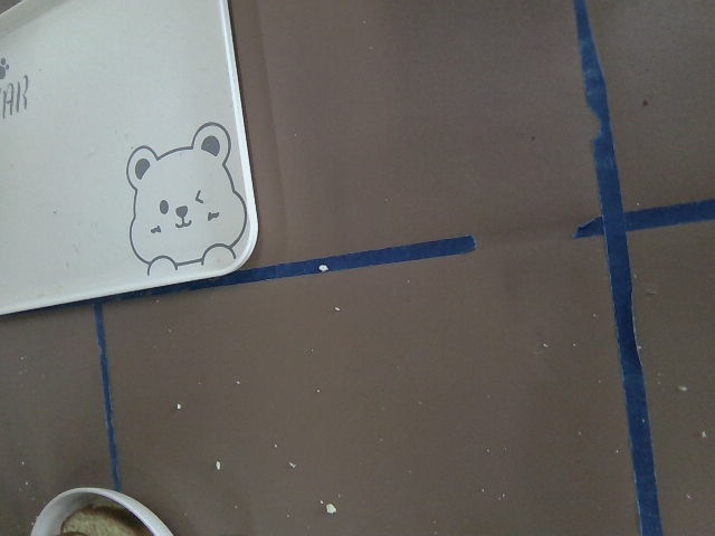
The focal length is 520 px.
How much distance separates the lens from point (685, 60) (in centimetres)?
24.9

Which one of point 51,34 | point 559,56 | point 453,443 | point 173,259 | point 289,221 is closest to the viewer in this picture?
point 559,56

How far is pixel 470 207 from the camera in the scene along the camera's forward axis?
0.974 ft

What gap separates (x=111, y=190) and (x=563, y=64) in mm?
349

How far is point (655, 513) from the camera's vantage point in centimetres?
26.0

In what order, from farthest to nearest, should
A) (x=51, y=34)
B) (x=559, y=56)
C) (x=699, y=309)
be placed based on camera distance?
(x=51, y=34), (x=559, y=56), (x=699, y=309)

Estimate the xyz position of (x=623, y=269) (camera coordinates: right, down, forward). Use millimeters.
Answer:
(135, 2, 263)

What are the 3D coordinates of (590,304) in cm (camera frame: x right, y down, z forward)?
(12.1, 2.0, 27.1)

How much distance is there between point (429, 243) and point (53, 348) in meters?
0.366

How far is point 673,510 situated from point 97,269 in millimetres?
432

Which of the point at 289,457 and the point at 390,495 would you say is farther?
the point at 289,457

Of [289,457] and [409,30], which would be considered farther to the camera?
[289,457]

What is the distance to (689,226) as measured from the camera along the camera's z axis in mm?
250

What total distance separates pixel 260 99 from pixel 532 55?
0.591 feet

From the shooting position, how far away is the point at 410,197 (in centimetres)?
31.3

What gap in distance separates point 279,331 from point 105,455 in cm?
21.5

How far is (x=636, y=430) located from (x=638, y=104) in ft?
0.542

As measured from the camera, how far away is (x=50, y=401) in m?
0.470

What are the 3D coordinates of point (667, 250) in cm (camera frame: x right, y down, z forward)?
(15.2, -0.8, 25.5)

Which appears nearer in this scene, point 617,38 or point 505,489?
point 617,38

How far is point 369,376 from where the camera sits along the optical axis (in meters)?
0.328

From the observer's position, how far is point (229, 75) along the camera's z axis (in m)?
0.363

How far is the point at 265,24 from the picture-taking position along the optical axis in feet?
1.167
